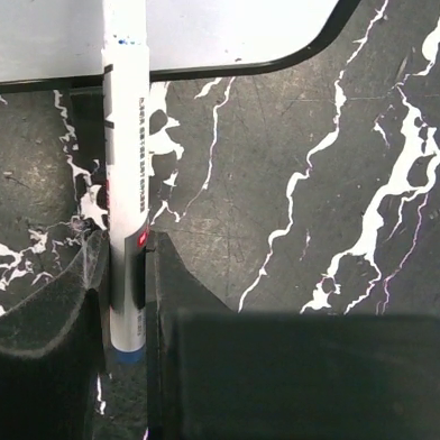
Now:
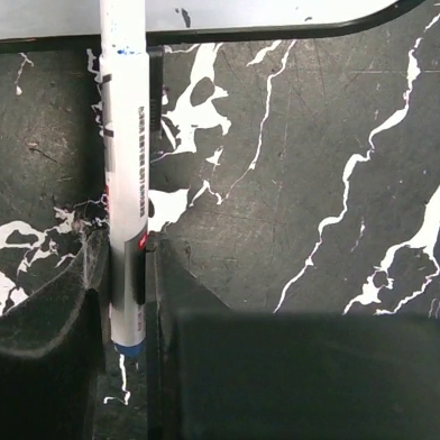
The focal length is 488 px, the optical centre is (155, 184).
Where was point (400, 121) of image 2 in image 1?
[332, 142]
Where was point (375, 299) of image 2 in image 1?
[325, 304]
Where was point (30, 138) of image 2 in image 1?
[6, 168]
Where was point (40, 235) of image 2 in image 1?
[17, 255]
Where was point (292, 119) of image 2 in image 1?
[237, 144]
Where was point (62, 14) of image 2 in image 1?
[27, 60]
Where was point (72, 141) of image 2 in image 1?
[42, 170]
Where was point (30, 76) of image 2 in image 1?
[4, 113]
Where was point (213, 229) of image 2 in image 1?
[174, 244]
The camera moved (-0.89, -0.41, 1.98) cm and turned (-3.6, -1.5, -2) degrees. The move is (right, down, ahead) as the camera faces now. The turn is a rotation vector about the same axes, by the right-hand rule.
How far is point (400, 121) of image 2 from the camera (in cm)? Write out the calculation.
Same point in image 1: (332, 142)
Lens distortion: small
Corrected for the turn = (332, 142) rotated by (3.6, 1.5, 2) degrees = (350, 117)
Parallax in x = 350 − 400 = -50 px
Pixels from centre = 350 − 155 = 195 px
Depth = (focal length × move right − pixels from centre × move ahead) / parallax = (488 × (-0.89) − 195 × 1.98) / (-50) = (-434.32 − 386.1) / (-50) = -820.42 / (-50) = 16.4 cm
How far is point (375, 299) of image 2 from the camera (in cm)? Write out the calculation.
Same point in image 1: (325, 304)
Lens distortion: small
Corrected for the turn = (325, 304) rotated by (3.6, 1.5, 2) degrees = (333, 279)
Parallax in x = 333 − 375 = -42 px
Pixels from centre = 333 − 155 = 178 px
Depth = (focal length × move right − pixels from centre × move ahead) / parallax = (488 × (-0.89) − 178 × 1.98) / (-42) = (-434.32 − 352.44) / (-42) = -786.76 / (-42) = 18.7 cm
